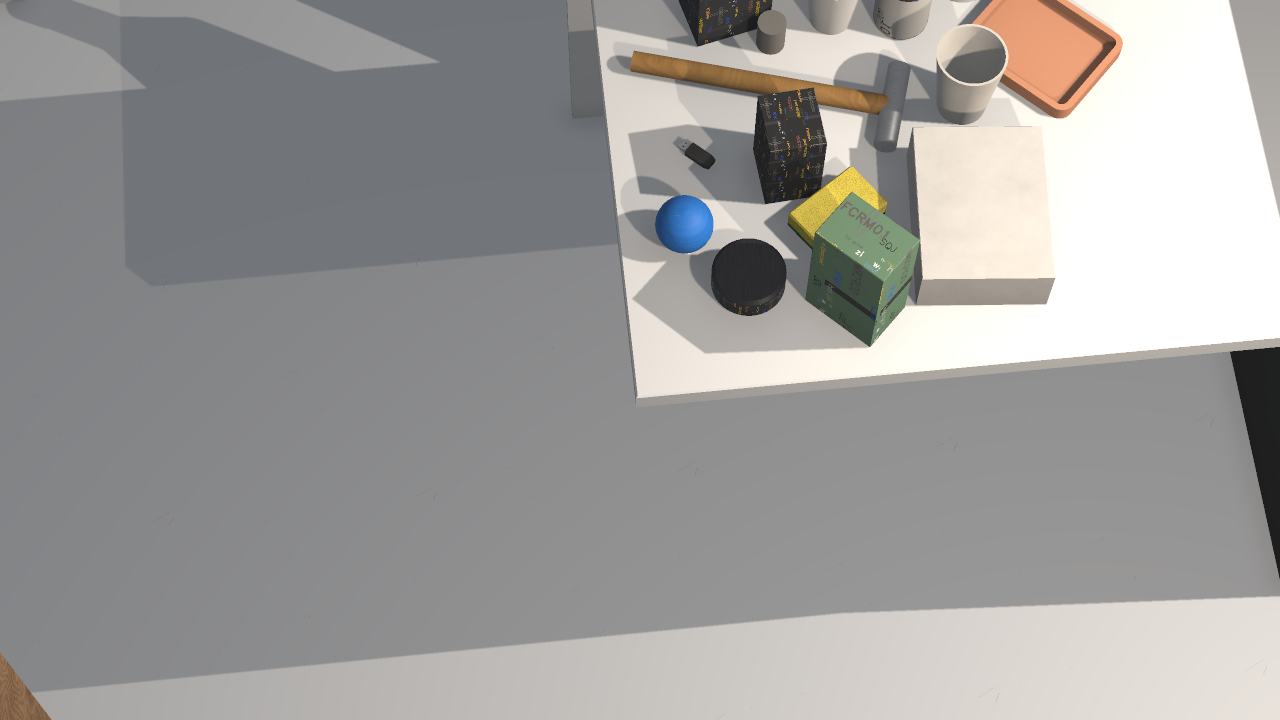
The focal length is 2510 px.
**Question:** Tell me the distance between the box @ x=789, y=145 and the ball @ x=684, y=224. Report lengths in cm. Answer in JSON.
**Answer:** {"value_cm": 15}

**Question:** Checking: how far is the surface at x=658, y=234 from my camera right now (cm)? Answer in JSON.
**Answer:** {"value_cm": 285}

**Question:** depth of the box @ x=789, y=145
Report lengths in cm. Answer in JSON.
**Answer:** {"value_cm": 280}

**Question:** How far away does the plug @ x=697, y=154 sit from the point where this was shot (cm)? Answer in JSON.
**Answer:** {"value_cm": 292}

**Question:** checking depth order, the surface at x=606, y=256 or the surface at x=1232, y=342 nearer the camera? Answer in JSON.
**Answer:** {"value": "surface at x=1232, y=342"}

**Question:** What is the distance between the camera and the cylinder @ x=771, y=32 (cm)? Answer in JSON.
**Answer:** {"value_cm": 295}

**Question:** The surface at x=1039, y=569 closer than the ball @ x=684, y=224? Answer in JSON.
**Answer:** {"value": false}

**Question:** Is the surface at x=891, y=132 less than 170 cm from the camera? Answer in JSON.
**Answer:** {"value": false}

